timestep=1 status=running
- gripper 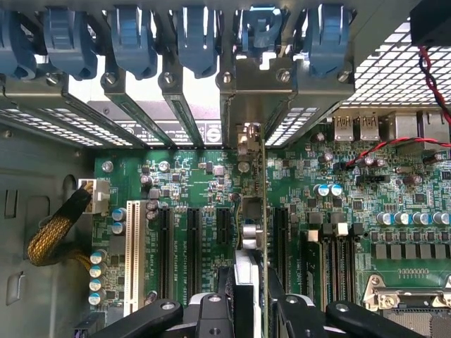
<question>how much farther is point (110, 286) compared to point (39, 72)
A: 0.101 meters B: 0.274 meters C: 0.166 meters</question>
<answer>A</answer>
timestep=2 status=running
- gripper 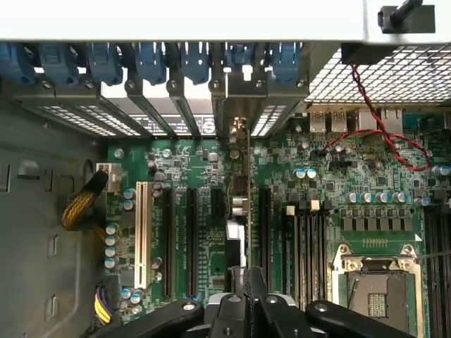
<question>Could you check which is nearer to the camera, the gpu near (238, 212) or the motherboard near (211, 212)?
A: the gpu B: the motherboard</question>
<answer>A</answer>
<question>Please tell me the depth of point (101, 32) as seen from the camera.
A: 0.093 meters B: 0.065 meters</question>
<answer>A</answer>
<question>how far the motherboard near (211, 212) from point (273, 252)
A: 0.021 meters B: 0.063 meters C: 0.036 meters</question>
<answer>B</answer>
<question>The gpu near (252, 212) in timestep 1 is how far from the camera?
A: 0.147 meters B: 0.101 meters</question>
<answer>A</answer>
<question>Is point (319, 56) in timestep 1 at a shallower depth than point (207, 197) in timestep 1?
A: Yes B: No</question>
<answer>A</answer>
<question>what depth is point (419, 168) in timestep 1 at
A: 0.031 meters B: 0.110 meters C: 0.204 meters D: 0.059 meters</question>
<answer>C</answer>
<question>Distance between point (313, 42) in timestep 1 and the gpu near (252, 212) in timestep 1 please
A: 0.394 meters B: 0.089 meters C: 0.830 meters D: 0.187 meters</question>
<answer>B</answer>
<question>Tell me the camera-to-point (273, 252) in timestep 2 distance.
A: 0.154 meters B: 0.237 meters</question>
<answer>B</answer>
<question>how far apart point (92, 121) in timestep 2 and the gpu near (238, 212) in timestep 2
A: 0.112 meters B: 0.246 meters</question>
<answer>A</answer>
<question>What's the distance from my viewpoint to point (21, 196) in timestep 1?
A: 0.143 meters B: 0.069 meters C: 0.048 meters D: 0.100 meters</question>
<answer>A</answer>
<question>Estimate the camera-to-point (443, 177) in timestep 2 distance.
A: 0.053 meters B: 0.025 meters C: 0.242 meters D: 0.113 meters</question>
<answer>C</answer>
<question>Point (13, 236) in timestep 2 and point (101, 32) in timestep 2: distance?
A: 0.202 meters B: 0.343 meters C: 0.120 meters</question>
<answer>C</answer>
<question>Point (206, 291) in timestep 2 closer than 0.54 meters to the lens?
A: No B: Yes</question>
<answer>B</answer>
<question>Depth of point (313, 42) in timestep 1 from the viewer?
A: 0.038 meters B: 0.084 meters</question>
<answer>B</answer>
